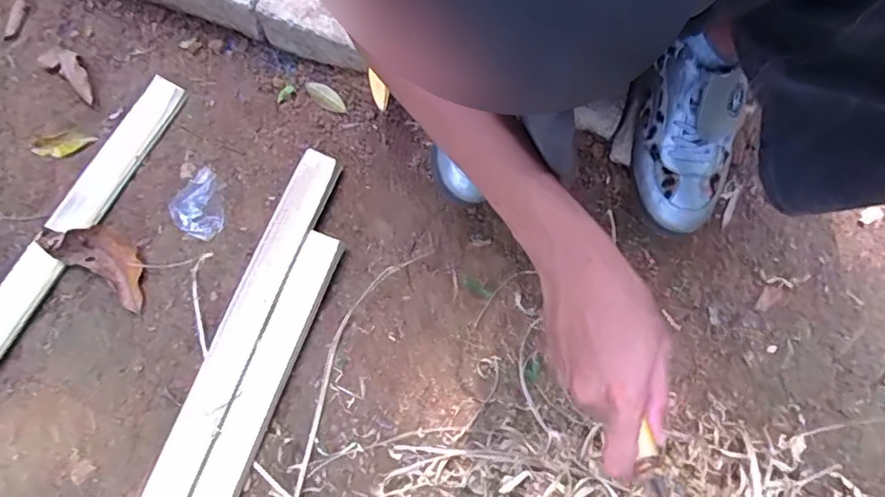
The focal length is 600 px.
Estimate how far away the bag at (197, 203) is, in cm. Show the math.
Edge pixels: (206, 166), (205, 241)
Actual size ≈ 8.5 cm
Apparent size = √((206 - 205)² + (241 - 166)²) = 75 px
Distance from the camera = focal length × actual size / apparent size = 600 × 8.5 / 75 = 68.0 cm
